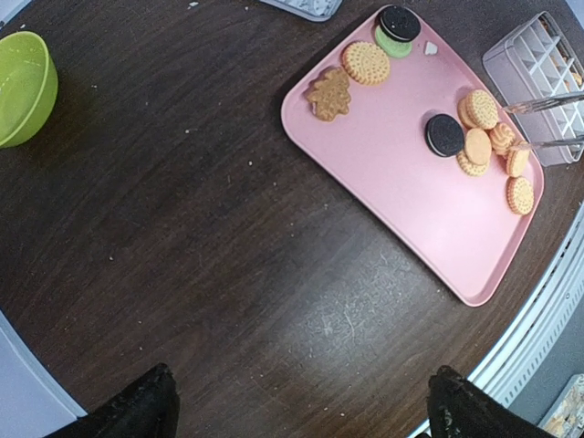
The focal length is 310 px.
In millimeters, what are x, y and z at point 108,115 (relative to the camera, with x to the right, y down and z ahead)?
(-175, -104, 231)

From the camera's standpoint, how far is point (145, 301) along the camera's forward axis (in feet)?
0.795

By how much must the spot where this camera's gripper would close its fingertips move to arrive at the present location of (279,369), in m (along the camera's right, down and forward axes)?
(-0.020, 0.079, 0.175)

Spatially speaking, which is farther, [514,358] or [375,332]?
[514,358]

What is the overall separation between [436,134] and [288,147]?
15.1 centimetres

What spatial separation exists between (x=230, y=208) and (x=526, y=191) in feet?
1.146

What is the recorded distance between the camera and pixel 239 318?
0.852 feet

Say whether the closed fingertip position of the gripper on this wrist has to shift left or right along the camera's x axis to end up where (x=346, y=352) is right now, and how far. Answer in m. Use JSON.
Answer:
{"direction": "right", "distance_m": 0.044}

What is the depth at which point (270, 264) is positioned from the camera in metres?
0.264

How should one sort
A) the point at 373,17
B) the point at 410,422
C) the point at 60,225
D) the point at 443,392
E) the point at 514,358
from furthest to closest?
the point at 514,358 → the point at 410,422 → the point at 373,17 → the point at 60,225 → the point at 443,392

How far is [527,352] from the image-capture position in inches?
13.34

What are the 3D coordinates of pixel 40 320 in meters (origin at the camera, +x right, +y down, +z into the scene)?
(-0.255, 0.091, 0.219)

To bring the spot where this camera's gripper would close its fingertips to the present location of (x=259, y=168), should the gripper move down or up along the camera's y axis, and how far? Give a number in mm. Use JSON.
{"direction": "up", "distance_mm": 105}

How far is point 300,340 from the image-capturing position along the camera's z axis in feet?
0.889

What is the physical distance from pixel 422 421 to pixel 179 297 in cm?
31.4

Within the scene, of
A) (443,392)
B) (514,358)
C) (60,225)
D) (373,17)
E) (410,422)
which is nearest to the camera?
(443,392)

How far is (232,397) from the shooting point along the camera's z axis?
259mm

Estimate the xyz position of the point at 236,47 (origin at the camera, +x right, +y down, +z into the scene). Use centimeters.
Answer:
(-6.0, -17.1, 25.3)

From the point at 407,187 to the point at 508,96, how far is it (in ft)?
0.694

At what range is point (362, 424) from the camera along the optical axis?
288mm

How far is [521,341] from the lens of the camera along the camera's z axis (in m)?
0.335

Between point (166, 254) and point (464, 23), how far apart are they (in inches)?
17.79

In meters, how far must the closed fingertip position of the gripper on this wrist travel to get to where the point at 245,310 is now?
0.175

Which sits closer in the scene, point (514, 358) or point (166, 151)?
point (166, 151)

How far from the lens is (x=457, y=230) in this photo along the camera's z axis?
0.986ft

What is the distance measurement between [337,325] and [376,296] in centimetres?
4.7

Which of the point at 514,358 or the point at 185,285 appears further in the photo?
the point at 514,358
